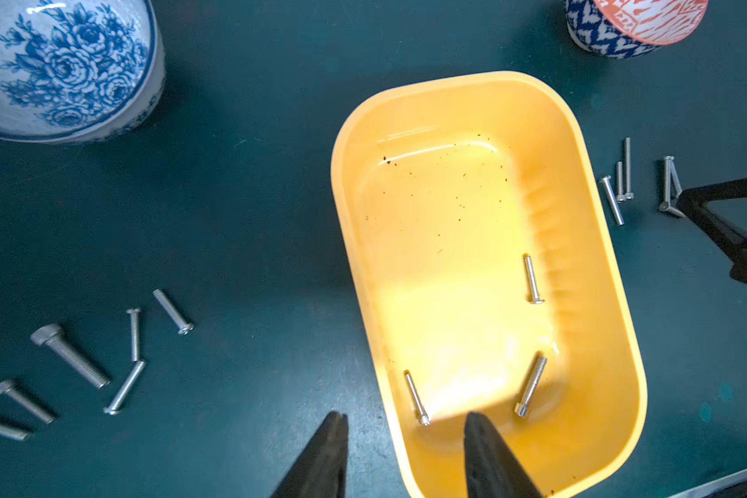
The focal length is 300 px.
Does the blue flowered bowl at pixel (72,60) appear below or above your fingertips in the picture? above
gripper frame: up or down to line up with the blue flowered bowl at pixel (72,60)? up
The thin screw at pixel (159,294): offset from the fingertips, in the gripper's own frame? left 16.7 centimetres, down 2.2 centimetres, forward 10.9 centimetres
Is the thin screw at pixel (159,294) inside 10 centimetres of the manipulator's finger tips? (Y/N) N
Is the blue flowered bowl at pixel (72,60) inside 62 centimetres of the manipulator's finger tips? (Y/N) Y
